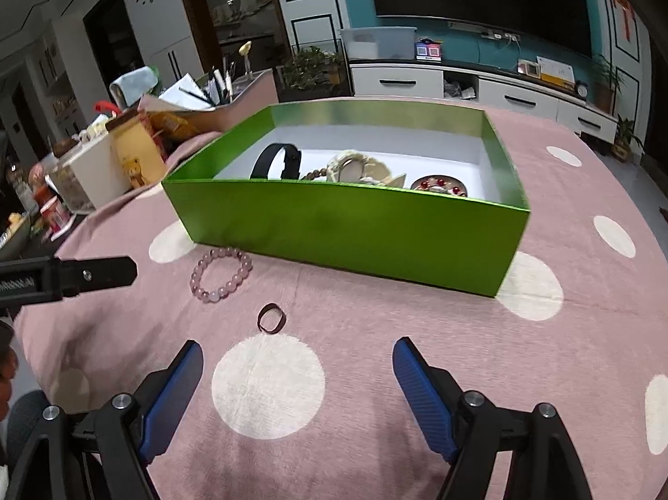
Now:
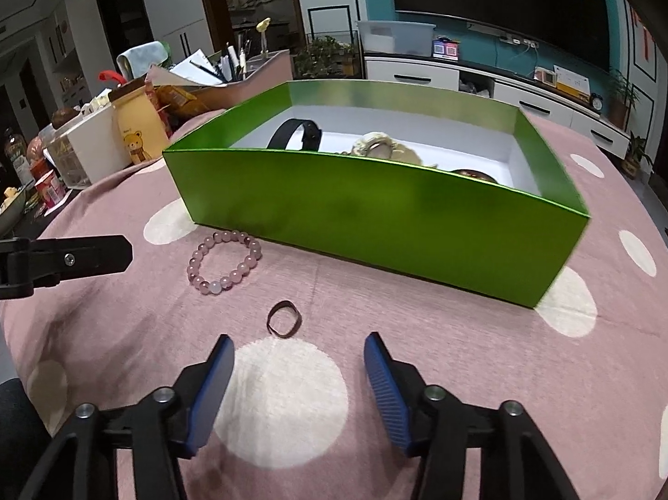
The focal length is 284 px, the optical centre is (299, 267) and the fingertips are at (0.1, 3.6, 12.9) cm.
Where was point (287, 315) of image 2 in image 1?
[273, 315]
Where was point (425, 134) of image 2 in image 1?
[398, 144]
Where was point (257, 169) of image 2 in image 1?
[244, 196]
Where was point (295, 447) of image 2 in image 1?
[282, 421]
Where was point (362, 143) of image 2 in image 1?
[335, 162]
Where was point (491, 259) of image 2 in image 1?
[446, 257]
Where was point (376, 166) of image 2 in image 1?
[343, 189]
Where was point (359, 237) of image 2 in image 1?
[331, 247]
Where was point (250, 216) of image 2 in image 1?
[241, 234]
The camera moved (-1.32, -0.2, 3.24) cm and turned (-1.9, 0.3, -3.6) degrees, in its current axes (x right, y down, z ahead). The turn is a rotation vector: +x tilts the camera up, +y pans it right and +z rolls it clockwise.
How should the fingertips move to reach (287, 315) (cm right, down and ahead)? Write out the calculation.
Match in image 1: (273, 315)
Lens distortion: small
Without the rotation = (273, 315) rotated by (1.9, -0.3, 3.6) degrees = (269, 304)
Disparity in x = 269 − 287 = -18 px
Pixels from centre = 269 − 299 = -30 px
Depth = (focal length × move right − pixels from centre × move ahead) / disparity = (284 × (-1.32) − (-30) × 3.24) / (-18) = (-374.88 − (-97.2)) / (-18) = -277.68 / (-18) = 15.4 cm
Right of the camera = (x − centre x) × depth / focal length = (287 − 299) × 15.4 / 284 = -0.7 cm
Down from the camera = (y − centre y) × depth / focal length = (315 − 267) × 15.4 / 284 = 2.6 cm
Offset = (right, down, depth) − fingertips = (-0.7, 2.6, 15.4) − (0.1, 3.6, 12.9) = (-0.8, -1.0, 2.5) cm
Between the fingers? no
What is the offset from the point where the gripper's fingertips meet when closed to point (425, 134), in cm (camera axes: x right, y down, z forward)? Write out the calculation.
Match in image 1: (398, 144)
Lens distortion: too large to triangulate
Depth ≈ 26.8 cm
Right of the camera ≈ 13.9 cm
Down from the camera ≈ -14.8 cm
Offset = (right, down, depth) − fingertips = (13.9, -14.8, 26.8) − (0.1, 3.6, 12.9) = (13.8, -18.4, 13.9) cm
Between the fingers? no
